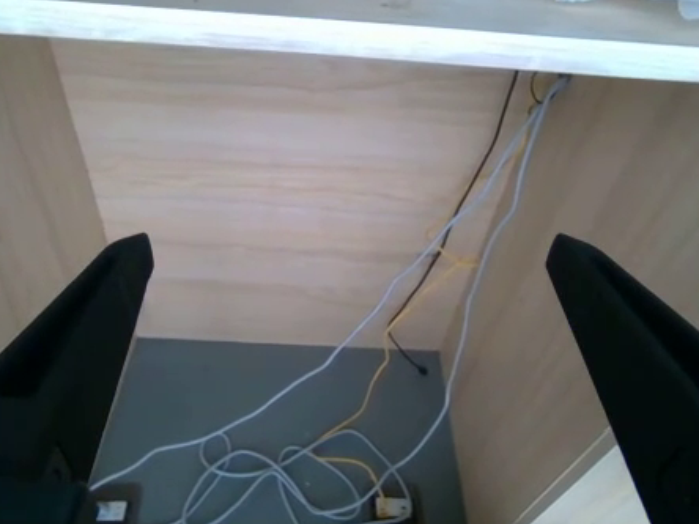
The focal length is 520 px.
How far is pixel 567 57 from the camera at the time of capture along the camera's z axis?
0.691 ft

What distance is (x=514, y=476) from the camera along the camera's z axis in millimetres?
913

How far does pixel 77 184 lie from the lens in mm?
901

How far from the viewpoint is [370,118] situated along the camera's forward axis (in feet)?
2.931

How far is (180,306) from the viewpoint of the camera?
121.2 cm

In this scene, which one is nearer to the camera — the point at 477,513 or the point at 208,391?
the point at 477,513

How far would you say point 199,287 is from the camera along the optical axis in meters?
1.168

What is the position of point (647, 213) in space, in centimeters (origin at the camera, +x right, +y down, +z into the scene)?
(34.2, -5.6, 63.0)

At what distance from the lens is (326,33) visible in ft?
0.653

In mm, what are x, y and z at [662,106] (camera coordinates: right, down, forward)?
(351, -175, 620)

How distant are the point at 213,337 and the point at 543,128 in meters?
0.878

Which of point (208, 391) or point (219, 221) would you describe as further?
point (208, 391)

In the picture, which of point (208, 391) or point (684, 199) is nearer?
point (684, 199)

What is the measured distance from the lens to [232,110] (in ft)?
2.854

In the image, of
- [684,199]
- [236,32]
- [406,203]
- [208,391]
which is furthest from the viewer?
[208,391]

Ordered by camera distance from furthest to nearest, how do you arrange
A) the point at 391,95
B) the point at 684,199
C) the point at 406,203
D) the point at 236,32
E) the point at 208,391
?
the point at 208,391, the point at 406,203, the point at 391,95, the point at 684,199, the point at 236,32

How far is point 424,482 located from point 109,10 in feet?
3.714

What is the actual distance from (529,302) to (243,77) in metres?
0.589

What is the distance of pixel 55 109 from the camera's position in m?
0.804

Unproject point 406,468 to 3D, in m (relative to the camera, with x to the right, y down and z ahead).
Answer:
(0.125, 0.450, 1.152)

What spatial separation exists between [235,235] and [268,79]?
0.341 meters

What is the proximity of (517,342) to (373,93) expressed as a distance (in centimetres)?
48.4

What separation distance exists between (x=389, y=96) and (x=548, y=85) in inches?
9.55
